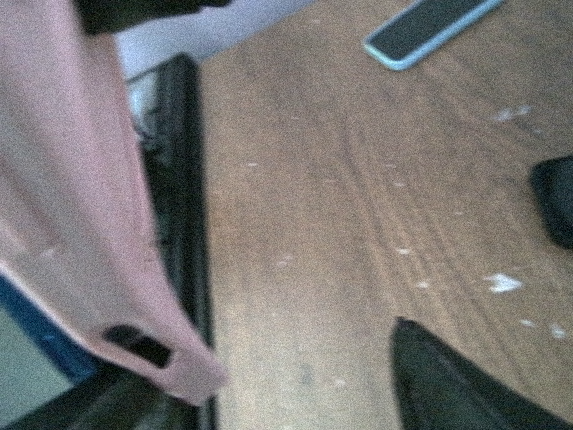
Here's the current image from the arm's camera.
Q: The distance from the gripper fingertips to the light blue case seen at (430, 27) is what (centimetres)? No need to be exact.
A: 43
